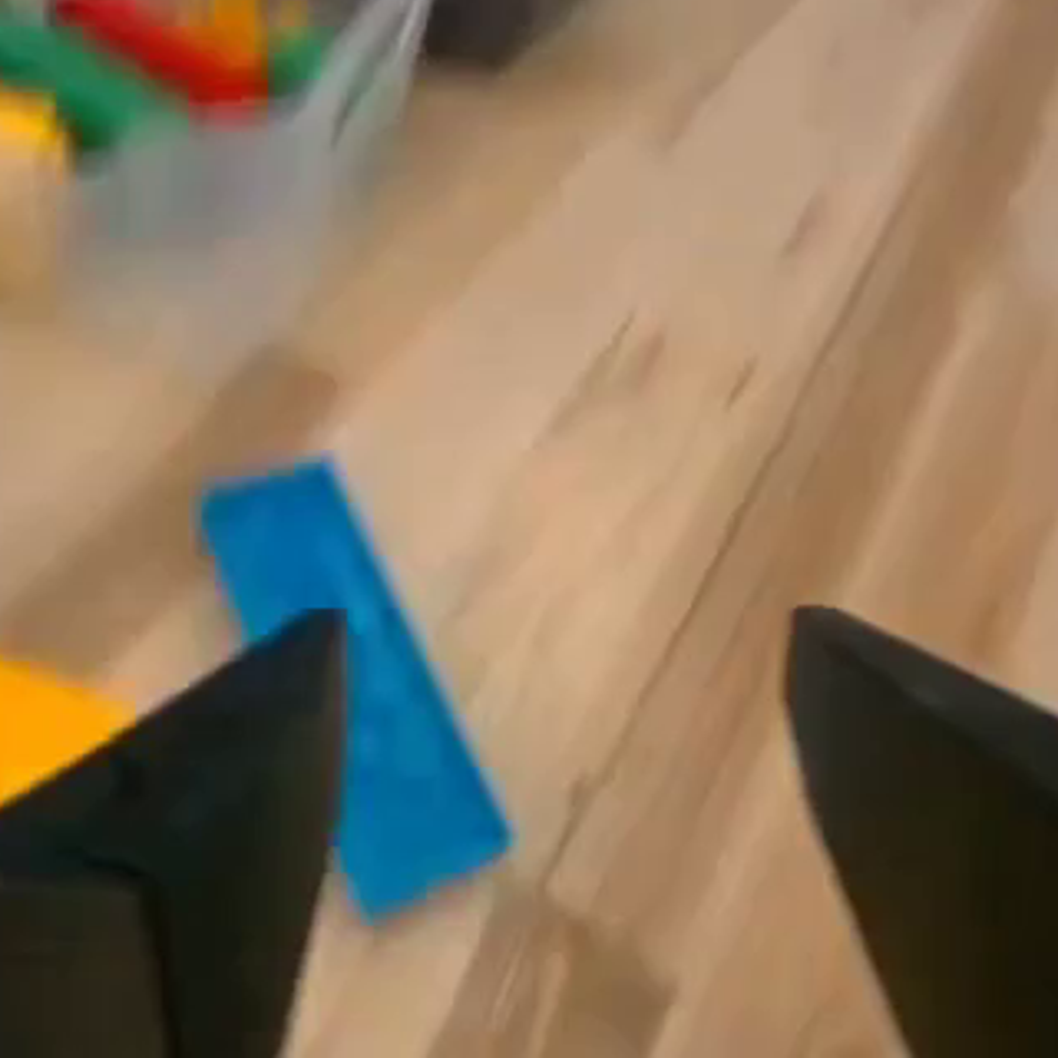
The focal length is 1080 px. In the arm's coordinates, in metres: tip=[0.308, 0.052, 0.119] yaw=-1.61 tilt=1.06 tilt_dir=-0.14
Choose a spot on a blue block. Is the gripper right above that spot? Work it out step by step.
Blue block: at (424, 824)
Spot straight below the gripper: (424, 986)
Error right in the picture ≈ -0.003 m
Error up in the picture ≈ 0.028 m
Picture right, in the arm's axes = (cos(yaw), sin(yaw)) = (cos(-1.61), sin(-1.61)) = (-0.039, -0.999)
Picture up, in the arm's axes = (-sin(yaw), cos(yaw)) = (0.999, -0.039)
Move = error right × picture right + error up × picture up = -0.003 × (-0.039, -0.999) + 0.028 × (0.999, -0.039) = (0.028, 0.002) m
New position = tip + move = (0.308, 0.052) + (0.028, 0.002) = (0.336, 0.054) m
Distance to move = √(0.028² + 0.002²) = 0.028 m
Lined up (within 0.02 m)? 0.028 ≥ 0.02, so no
